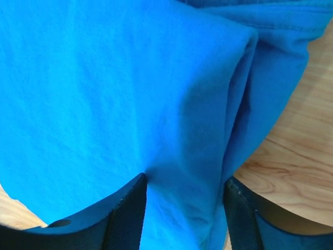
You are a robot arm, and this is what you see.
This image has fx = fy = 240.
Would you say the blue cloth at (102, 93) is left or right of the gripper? left
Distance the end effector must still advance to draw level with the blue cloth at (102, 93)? 3.5 centimeters
